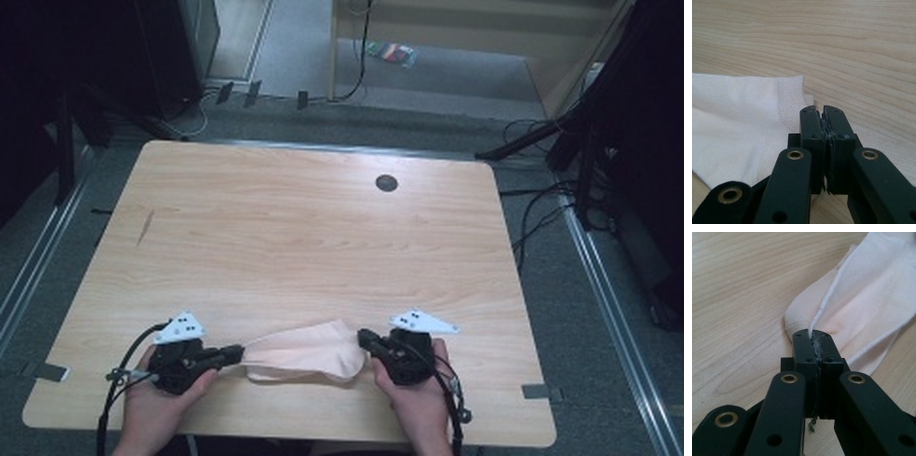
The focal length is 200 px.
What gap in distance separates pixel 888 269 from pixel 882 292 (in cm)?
2.5

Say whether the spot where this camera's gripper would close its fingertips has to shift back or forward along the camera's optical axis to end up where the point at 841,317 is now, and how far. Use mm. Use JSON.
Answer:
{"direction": "forward", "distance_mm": 42}

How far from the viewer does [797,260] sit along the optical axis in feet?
0.609

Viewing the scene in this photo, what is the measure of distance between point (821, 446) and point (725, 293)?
119 mm

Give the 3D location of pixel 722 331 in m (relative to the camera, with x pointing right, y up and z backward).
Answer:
(-0.053, 0.008, -0.128)

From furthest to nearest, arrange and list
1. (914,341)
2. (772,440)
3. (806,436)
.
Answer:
(914,341), (806,436), (772,440)

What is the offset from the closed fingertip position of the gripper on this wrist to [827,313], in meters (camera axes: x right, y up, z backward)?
(0.015, 0.030, -0.035)

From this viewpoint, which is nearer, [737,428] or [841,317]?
[737,428]

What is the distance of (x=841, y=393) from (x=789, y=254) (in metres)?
0.153

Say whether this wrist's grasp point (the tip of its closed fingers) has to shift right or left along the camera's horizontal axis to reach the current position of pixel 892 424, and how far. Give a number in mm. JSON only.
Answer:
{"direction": "right", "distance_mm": 21}

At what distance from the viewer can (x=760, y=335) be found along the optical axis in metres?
0.136

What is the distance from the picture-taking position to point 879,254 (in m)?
0.181

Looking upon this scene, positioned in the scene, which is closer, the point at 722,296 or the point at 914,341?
the point at 722,296

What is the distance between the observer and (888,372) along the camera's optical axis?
0.161 m

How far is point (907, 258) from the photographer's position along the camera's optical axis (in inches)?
7.66

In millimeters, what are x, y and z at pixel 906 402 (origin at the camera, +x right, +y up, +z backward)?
(75, -43, -154)

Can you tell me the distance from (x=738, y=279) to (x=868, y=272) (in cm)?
10.8

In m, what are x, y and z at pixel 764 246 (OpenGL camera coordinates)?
(-0.036, 0.088, -0.179)

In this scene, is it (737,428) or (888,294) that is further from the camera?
(888,294)

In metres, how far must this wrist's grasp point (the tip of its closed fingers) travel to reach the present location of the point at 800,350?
0.022

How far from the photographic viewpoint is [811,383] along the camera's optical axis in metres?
0.084

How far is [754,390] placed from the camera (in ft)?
0.387

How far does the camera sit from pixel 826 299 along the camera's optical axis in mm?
146

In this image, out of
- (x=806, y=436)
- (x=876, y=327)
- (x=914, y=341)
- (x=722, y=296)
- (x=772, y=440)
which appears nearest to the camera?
(x=772, y=440)

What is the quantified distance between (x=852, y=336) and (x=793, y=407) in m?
0.102

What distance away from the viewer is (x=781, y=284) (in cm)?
16.5

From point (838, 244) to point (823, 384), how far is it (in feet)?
0.612
